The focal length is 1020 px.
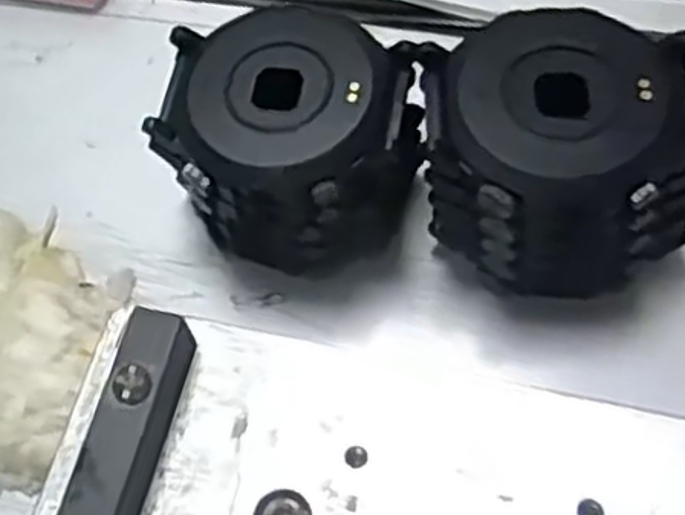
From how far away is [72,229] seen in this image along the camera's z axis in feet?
0.851

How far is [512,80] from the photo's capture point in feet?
0.696

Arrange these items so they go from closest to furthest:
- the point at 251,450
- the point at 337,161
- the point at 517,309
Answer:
the point at 251,450 < the point at 337,161 < the point at 517,309

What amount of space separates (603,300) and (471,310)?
0.029 m

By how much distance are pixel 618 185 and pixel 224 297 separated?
95mm

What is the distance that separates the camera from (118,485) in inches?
7.31

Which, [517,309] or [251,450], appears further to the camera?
[517,309]

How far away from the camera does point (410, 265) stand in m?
0.248

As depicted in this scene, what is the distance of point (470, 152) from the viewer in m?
0.204

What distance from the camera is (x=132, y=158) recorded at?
0.268m

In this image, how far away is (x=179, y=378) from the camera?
0.194 m

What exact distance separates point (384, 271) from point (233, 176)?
0.172 ft

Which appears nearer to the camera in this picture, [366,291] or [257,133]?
[257,133]

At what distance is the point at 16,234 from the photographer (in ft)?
0.843

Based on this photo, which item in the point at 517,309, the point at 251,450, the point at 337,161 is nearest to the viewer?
the point at 251,450

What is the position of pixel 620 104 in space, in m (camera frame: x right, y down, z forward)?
(0.055, -0.031, 0.208)

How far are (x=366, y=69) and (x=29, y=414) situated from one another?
0.109 m

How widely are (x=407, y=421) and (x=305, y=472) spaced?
0.81 inches

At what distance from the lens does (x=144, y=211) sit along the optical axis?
0.261m

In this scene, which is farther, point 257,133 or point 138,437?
point 257,133

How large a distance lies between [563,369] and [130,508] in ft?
0.332

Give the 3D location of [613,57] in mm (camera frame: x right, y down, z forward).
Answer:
(55, -41, 212)

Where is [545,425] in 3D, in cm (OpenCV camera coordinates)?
(3.5, 2.9, 18.5)
